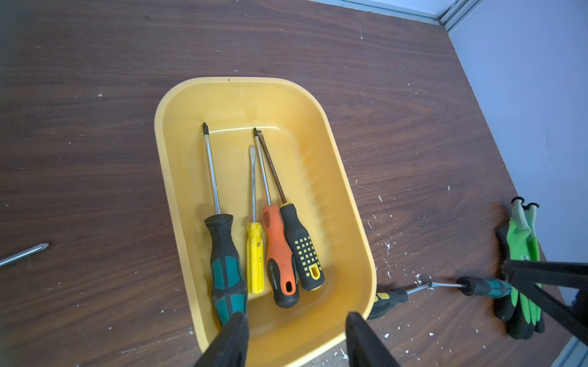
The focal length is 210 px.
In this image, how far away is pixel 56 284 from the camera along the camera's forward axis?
173mm

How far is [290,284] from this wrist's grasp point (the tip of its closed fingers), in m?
0.12

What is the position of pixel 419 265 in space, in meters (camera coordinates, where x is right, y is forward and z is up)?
(0.192, 0.316, -0.097)

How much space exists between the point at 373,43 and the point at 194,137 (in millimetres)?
404

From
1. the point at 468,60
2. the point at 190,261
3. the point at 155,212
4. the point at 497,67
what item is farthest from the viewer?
the point at 468,60

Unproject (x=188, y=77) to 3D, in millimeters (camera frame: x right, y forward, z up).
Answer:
(-133, 259, 141)

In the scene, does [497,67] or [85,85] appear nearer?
[85,85]

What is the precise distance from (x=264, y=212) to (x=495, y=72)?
25.81 inches

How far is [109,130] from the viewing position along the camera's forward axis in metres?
0.21

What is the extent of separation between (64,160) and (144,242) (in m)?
0.10

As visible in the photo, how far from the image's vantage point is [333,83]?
1.148 feet

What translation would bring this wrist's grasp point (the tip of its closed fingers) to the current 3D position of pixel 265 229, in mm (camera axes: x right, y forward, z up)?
(-32, 133, 17)

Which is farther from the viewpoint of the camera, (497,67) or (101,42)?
(497,67)

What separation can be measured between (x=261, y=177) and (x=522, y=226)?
0.50m

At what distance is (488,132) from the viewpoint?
0.50 metres

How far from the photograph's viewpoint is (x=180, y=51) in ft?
0.87

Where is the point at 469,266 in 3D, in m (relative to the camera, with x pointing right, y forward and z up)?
(0.303, 0.355, -0.111)

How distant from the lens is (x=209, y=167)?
22.5 cm

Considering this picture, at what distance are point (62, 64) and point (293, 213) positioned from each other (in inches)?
11.13

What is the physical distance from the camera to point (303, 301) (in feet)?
0.77

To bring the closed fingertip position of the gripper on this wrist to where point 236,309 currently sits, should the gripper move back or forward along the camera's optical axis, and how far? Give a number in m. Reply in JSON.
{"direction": "forward", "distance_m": 0.089}

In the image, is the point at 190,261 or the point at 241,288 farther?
the point at 241,288

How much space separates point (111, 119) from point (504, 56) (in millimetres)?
769

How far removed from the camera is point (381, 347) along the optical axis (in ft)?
0.23

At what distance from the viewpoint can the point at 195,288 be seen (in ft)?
0.49

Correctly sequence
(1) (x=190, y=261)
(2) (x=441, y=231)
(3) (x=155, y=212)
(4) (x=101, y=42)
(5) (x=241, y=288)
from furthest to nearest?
(2) (x=441, y=231)
(4) (x=101, y=42)
(3) (x=155, y=212)
(5) (x=241, y=288)
(1) (x=190, y=261)

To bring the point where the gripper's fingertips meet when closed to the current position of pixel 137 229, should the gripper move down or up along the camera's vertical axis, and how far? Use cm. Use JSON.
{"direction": "up", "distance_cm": 2.1}
